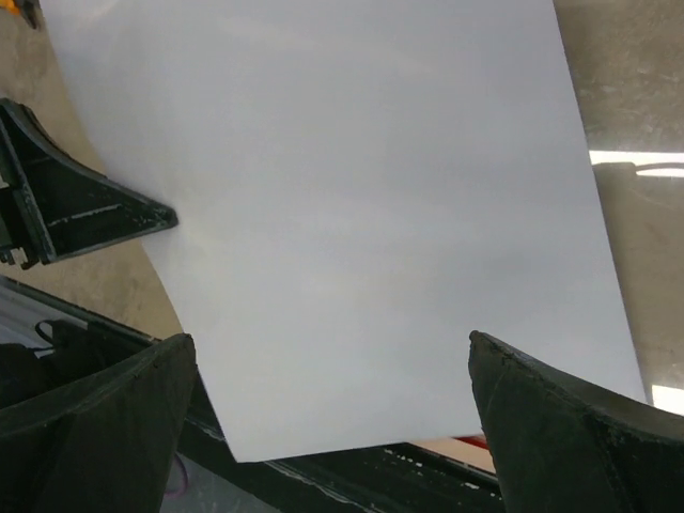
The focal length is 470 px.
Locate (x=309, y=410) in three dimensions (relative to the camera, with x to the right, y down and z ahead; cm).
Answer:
(-2.8, 13.1, 39.0)

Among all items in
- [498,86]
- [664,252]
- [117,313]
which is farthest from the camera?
[117,313]

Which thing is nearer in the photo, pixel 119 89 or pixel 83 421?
pixel 83 421

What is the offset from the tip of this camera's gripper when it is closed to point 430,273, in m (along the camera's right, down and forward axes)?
(0.064, -0.017, 0.172)

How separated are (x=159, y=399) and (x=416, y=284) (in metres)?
0.231

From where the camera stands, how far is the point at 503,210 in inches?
12.05

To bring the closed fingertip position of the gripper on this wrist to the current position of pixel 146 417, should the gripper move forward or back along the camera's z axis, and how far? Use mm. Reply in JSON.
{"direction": "back", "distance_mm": 40}

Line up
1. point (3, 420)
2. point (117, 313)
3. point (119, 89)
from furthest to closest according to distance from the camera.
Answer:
1. point (117, 313)
2. point (119, 89)
3. point (3, 420)

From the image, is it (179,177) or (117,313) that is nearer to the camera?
(179,177)

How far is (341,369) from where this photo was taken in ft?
1.203

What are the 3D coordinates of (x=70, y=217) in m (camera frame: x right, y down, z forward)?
(-0.175, -0.025, 0.295)

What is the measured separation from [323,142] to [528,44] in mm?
143

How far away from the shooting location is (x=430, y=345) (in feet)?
1.077

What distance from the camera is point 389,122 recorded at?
31.5cm

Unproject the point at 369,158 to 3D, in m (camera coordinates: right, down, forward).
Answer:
(0.019, -0.067, 0.322)

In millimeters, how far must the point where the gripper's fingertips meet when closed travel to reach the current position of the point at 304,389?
251

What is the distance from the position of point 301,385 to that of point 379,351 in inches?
3.18

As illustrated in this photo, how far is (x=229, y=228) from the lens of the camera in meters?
0.346

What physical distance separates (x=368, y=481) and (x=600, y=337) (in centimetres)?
22.7

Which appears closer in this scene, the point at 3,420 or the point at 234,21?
the point at 3,420

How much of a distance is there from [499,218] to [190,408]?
0.385 meters

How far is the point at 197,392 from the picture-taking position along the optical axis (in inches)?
19.44

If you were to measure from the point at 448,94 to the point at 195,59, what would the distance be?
17.3 centimetres

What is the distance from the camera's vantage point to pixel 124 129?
33.5 cm

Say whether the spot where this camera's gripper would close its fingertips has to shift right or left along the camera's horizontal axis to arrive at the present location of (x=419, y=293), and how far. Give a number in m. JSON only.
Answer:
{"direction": "right", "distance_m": 0.058}

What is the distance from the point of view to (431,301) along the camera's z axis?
1.059ft

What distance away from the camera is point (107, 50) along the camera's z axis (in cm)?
32.6
